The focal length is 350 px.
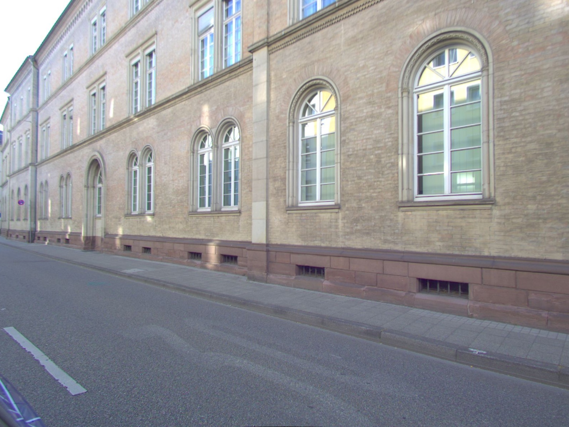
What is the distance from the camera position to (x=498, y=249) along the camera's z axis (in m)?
5.33

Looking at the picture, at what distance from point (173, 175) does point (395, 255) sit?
29.7 feet

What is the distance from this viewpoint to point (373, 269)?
6.67 meters

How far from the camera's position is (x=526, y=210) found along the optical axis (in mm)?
5128

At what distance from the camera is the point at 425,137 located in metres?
6.83

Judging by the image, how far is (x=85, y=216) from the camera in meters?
19.4

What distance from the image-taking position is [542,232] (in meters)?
4.96

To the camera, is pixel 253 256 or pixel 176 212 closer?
pixel 253 256

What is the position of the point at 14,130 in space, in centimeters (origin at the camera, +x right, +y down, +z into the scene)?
(-2481, -740, 3272)

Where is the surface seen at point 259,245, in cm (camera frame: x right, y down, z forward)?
(-64, 78, 893)

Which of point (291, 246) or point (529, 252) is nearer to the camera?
point (529, 252)

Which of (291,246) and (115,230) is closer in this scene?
(291,246)

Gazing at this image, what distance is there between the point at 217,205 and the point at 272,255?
3.26 metres

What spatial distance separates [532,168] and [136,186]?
1440 cm

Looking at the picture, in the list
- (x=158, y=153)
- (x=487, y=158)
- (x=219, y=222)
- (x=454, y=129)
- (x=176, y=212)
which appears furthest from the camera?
(x=158, y=153)

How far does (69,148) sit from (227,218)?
1729cm

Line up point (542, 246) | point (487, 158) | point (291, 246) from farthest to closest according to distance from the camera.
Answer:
point (291, 246) → point (487, 158) → point (542, 246)

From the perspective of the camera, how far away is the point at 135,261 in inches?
562

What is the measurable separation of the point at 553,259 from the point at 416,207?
206cm

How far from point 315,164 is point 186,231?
18.3 ft

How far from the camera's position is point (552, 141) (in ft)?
16.2

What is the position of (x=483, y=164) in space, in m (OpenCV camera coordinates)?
(3.44, -0.81, 6.10)

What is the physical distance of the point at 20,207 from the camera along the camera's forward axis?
1050 inches
